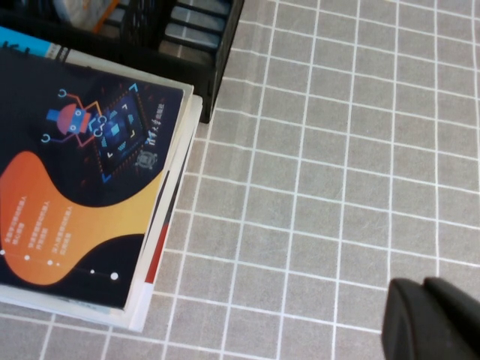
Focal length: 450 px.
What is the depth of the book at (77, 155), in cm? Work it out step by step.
Real size: about 19.9 cm
Endpoints: (36, 308), (103, 60)
Size in pixels = sqrt((103 - 36)^2 + (308 - 60)^2) = 257 px
Distance from the camera = focal length * real size / size in pixels = 450 * 19.9 / 257 = 34.8 cm
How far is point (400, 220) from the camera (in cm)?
45.4
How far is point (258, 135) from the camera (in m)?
0.465
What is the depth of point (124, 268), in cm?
30.7
